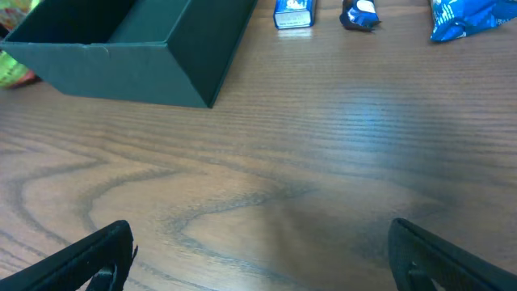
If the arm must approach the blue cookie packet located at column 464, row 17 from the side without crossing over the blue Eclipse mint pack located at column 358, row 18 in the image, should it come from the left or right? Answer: Right.
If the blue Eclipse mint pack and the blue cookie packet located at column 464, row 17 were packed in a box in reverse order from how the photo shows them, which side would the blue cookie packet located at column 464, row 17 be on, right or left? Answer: Left.
